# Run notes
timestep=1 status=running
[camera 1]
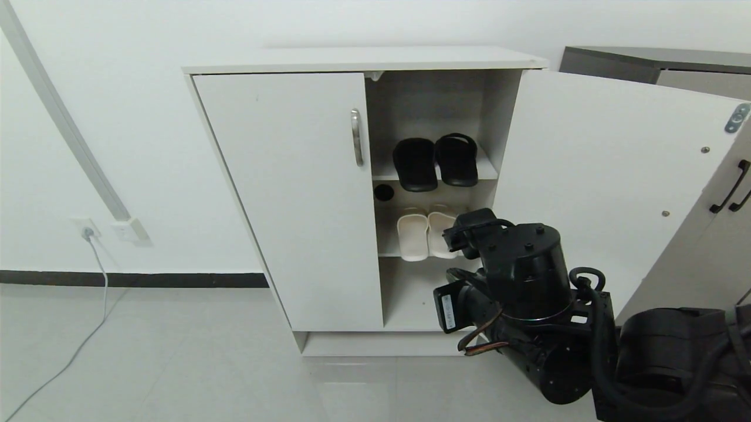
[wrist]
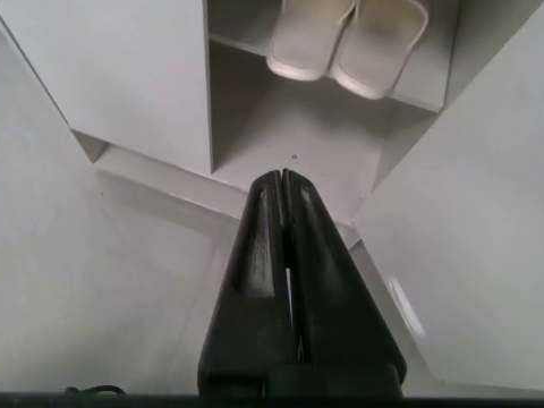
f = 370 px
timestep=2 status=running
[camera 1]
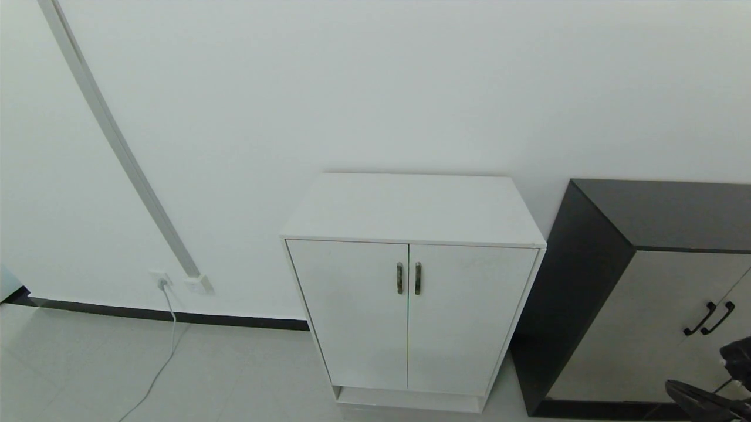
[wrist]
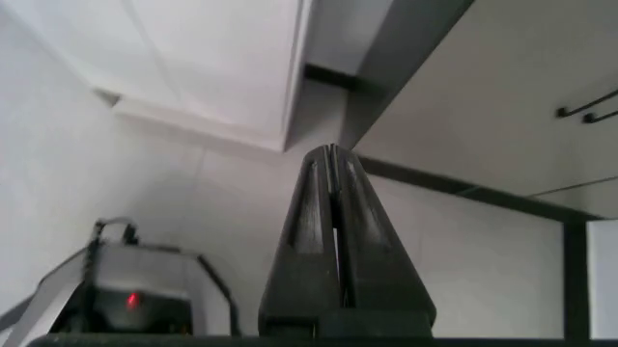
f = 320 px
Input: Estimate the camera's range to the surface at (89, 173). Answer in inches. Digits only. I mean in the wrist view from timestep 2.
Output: 38
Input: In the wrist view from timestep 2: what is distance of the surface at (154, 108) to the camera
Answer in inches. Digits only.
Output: 39
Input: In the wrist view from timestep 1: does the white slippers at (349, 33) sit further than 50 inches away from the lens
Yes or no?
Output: no
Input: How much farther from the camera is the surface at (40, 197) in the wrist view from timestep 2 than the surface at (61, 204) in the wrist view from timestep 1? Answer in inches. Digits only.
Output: 6
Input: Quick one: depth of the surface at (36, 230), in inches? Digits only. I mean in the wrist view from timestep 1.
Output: 29
